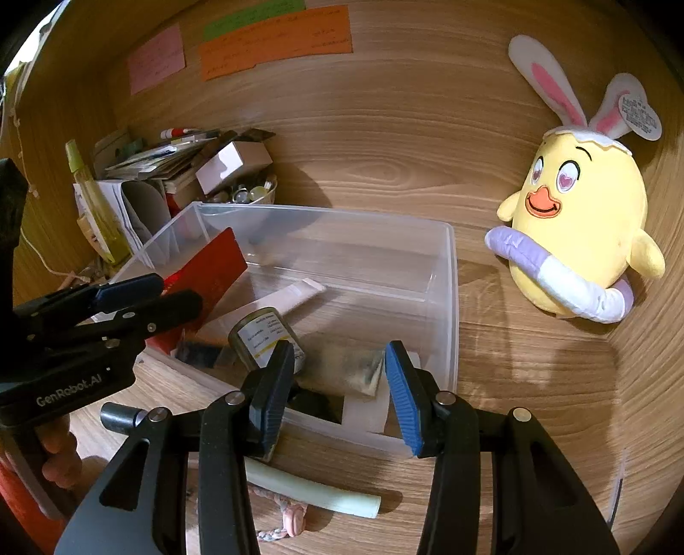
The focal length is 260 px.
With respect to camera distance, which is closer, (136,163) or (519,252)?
(519,252)

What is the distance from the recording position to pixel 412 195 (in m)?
0.308

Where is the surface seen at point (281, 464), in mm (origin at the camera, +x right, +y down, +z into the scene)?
(-37, 118, 142)

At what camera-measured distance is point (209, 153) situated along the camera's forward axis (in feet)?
0.833

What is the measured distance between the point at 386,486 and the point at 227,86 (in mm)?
445

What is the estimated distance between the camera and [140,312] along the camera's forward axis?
10.3 cm

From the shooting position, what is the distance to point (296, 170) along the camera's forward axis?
327 mm

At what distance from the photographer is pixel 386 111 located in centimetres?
24.4

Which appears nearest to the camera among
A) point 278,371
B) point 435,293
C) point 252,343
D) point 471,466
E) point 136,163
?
point 471,466

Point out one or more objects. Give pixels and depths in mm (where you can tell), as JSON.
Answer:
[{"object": "pale green tube", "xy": [316, 491], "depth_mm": 118}, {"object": "clear plastic bin", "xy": [449, 299]}, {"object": "small labelled bottle", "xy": [261, 333], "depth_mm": 155}, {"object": "dark gold pouch", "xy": [346, 367]}, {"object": "white tube", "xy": [287, 297], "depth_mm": 231}, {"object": "yellow chick plush", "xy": [577, 239]}]

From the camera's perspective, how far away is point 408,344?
0.664 feet

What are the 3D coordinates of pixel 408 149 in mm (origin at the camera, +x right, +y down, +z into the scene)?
(81, -156, 270)

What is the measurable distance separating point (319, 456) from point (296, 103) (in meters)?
0.351

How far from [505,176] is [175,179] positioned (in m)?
0.399

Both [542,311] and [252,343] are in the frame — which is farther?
[542,311]

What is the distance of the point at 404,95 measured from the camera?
226 mm

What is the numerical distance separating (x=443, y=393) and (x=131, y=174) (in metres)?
0.358

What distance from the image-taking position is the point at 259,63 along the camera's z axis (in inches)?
8.98
